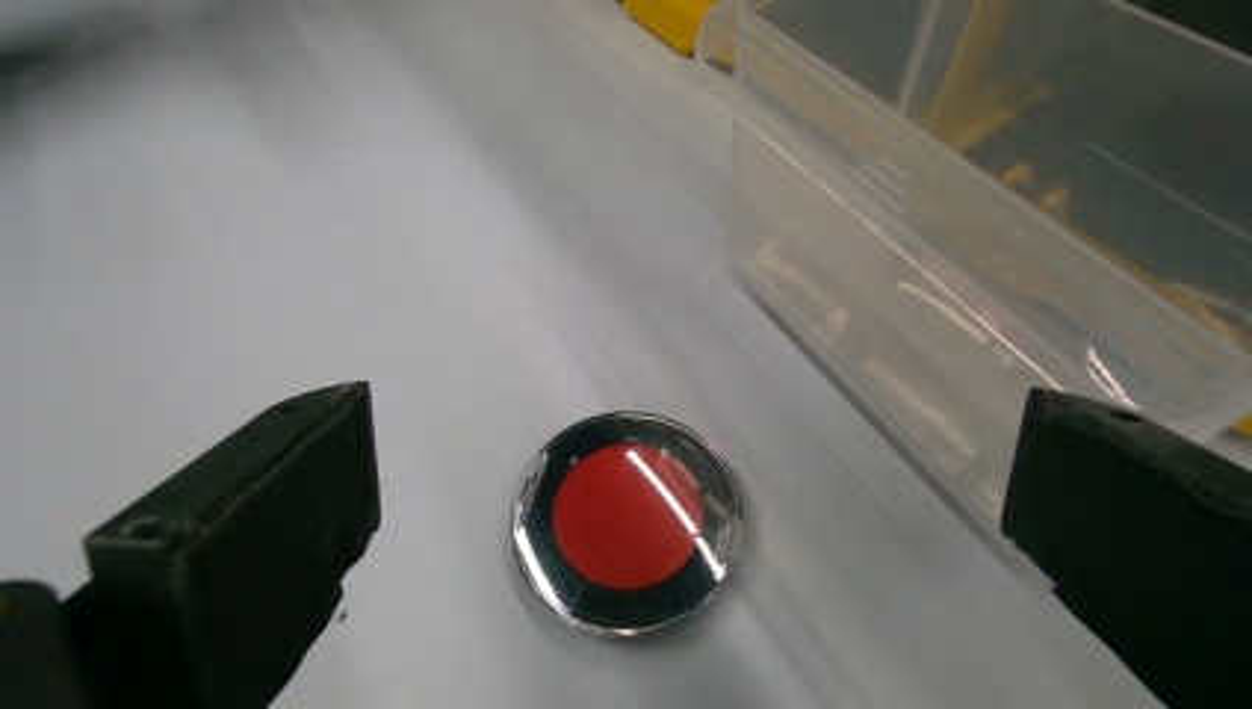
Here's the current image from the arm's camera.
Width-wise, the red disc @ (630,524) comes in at 1.6 in.
